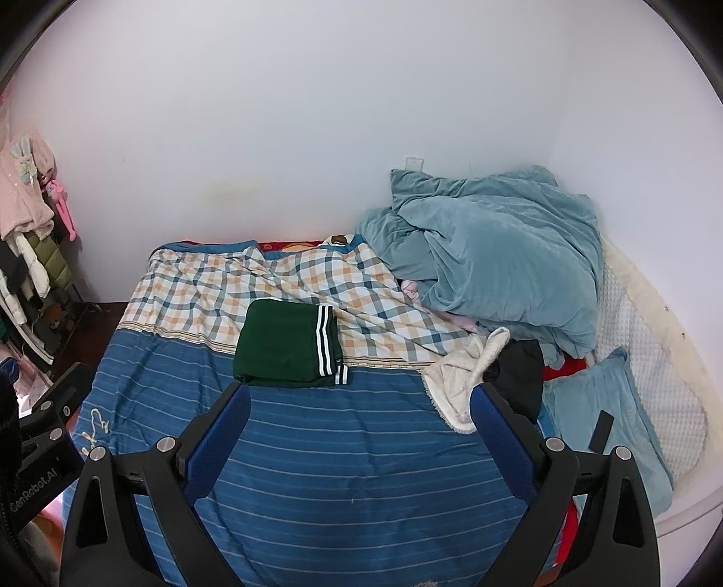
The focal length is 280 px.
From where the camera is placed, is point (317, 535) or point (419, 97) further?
point (419, 97)

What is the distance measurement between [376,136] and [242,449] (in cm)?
118.9

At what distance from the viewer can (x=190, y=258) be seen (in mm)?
1043

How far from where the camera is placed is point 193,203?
1.075 metres

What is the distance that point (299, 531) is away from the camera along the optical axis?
0.412 meters

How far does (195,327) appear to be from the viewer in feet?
2.596

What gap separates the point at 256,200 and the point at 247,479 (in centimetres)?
109.5

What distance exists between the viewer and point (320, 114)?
3.017 feet

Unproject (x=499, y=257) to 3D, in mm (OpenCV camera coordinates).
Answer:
(365, -128, 670)

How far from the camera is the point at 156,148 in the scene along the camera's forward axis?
2.786ft

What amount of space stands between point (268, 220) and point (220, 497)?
1.118 meters

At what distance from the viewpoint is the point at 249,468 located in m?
0.502

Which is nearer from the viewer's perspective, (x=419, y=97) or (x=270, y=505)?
(x=270, y=505)

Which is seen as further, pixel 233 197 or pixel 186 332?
pixel 233 197

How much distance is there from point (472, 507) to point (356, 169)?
4.067 ft

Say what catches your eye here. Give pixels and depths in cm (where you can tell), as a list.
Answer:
- blue striped cover (316,456): 54.7 cm
- crumpled cream fleece (465,379)
- teal pillow (574,412)
- heaped teal duvet (497,262): 67.2 cm
- black cloth (519,370)

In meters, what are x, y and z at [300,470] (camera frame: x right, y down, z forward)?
(-0.136, 0.359, 0.516)

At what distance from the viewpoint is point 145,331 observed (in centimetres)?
74.1
